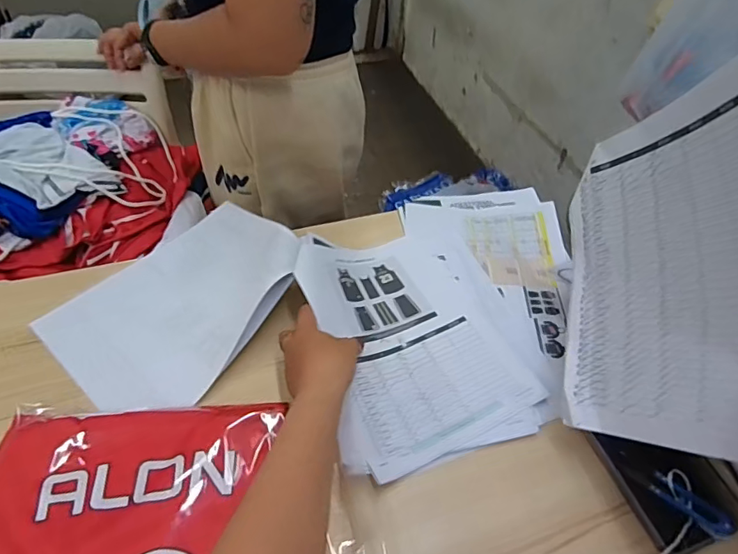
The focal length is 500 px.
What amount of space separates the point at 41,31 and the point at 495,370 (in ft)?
7.733

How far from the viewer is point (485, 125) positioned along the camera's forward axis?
203.0 cm

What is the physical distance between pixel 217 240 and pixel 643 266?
0.483 meters

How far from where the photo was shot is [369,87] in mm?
2515

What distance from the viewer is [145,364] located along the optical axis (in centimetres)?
55.1

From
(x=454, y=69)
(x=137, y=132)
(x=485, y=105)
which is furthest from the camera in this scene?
(x=454, y=69)

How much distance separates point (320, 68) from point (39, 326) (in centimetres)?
47.8

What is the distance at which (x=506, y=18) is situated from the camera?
5.767ft

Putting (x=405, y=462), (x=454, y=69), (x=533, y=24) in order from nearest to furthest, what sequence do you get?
(x=405, y=462)
(x=533, y=24)
(x=454, y=69)

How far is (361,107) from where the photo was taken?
0.790 metres

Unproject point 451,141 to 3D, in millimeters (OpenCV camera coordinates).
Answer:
(382, -624, 2292)

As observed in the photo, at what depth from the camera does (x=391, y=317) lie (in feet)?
1.958

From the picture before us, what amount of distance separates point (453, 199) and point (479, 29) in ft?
4.902

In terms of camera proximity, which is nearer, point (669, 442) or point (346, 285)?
point (669, 442)

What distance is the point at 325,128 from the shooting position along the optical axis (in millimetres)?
711

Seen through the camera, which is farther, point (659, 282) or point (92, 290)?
point (92, 290)

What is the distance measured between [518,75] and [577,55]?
0.323 meters

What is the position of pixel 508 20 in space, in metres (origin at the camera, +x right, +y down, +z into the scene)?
(0.491, -0.899, 1.745)

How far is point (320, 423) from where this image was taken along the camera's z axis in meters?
0.393

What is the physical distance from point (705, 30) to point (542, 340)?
1.370ft

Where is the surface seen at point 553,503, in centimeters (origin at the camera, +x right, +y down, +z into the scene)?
(17.3, 21.3, 46.7)

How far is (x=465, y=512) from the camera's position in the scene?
458 millimetres

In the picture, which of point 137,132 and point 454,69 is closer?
point 137,132
